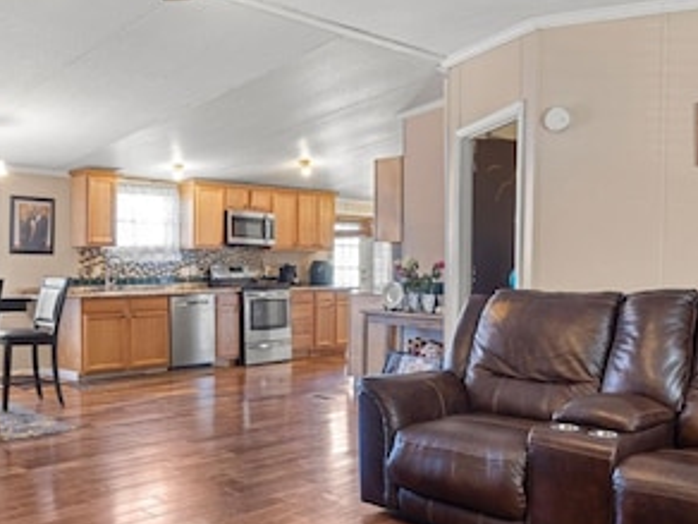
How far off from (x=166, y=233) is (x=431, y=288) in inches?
142

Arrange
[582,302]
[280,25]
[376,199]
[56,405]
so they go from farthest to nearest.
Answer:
1. [376,199]
2. [56,405]
3. [280,25]
4. [582,302]

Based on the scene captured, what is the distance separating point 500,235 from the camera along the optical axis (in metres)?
5.50

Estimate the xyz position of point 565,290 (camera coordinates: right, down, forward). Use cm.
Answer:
(112, 15, 414)

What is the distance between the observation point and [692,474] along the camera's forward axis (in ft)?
8.50

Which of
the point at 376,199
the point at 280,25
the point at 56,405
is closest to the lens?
the point at 280,25

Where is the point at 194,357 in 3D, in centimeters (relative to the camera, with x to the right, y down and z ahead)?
(-162, 99, 752)

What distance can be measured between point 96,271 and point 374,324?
10.3ft

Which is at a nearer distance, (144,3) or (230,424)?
(144,3)

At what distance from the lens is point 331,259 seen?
9.70m

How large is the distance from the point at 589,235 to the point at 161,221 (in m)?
5.24

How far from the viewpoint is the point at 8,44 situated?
13.9 ft

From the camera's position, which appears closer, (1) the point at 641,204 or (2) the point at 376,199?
(1) the point at 641,204

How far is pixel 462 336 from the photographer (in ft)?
12.7

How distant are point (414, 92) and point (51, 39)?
10.3ft

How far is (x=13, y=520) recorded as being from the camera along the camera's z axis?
3053mm

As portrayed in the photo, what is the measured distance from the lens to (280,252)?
9296 mm

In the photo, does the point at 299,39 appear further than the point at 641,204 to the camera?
Yes

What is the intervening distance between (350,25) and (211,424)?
2793mm

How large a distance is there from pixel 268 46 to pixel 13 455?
305 cm

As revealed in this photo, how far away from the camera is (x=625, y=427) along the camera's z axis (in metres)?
2.86

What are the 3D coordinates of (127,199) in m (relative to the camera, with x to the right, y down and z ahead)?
(-2.42, -0.68, 7.77)

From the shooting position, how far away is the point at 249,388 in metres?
6.52
